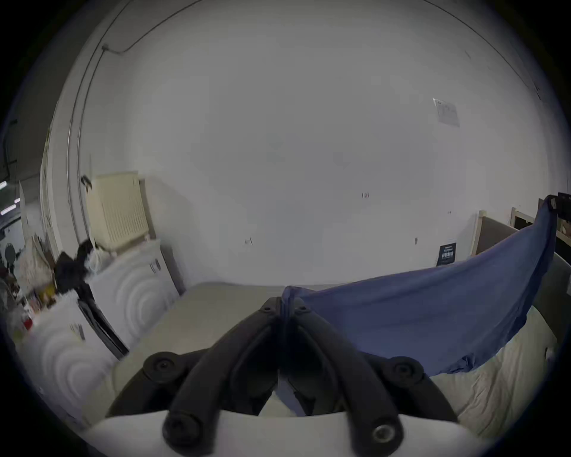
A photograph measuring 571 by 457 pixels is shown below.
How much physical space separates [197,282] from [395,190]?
138.9cm

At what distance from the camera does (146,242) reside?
2.782ft

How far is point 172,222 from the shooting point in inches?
38.21

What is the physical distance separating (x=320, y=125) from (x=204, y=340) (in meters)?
1.092

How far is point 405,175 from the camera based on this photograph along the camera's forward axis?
27.83 inches

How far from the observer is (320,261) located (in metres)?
0.904

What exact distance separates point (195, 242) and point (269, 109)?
2.933 ft

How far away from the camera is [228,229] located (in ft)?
3.037

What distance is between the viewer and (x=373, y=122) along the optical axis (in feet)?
2.152

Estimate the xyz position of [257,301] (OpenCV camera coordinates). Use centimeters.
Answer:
(-14.3, 37.1, 81.4)

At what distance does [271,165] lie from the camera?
794 millimetres

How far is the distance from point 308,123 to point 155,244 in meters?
1.121

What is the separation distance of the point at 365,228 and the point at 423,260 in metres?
0.485

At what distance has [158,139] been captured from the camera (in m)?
0.816

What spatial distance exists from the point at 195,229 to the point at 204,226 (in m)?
0.080

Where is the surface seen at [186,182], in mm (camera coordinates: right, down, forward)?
(-599, -282, 878)

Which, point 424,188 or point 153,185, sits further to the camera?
point 153,185

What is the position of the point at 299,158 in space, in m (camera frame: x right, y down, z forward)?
(0.068, -0.339, 0.767)

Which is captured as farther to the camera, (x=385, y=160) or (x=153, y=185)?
(x=153, y=185)

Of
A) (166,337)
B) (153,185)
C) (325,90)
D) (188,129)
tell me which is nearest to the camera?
(166,337)

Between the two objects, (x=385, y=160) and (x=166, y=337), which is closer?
(x=166, y=337)

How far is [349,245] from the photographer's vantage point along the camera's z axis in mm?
856

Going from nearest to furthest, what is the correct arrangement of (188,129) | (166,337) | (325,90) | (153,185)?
(166,337) → (325,90) → (188,129) → (153,185)
